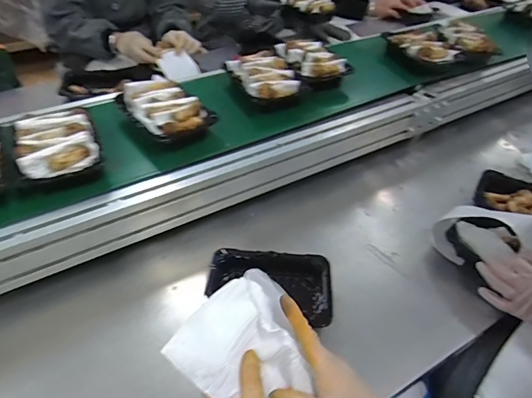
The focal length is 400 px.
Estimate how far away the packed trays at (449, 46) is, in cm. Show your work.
Edges: (388, 46), (490, 38)
True size ~ 25.2 cm
Apparent size = sqrt((490 - 388)**2 + (46 - 38)**2) = 102 px
Depth = focal length * true size / apparent size = 400 * 25.2 / 102 = 98.8 cm
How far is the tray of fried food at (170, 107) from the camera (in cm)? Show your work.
Edges: (125, 81), (201, 134)
True size ~ 16.8 cm
Apparent size = sqrt((201 - 125)**2 + (134 - 81)**2) = 93 px
Depth = focal length * true size / apparent size = 400 * 16.8 / 93 = 72.3 cm
